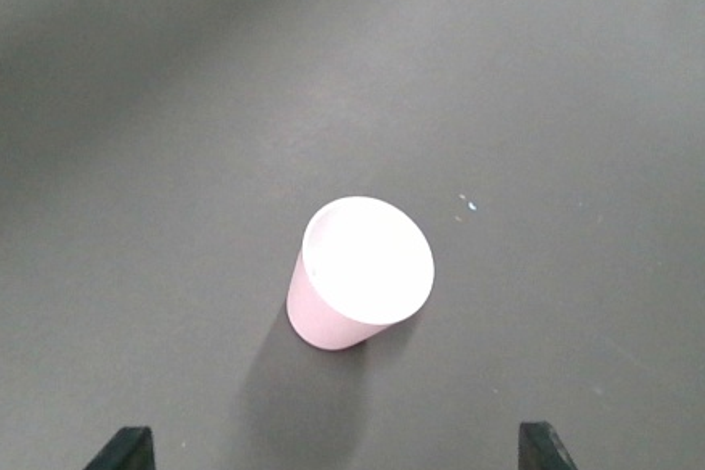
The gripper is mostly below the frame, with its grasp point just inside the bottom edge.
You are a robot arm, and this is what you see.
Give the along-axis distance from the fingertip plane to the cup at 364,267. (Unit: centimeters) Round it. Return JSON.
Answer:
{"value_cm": 20}
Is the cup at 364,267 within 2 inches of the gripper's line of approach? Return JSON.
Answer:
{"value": true}
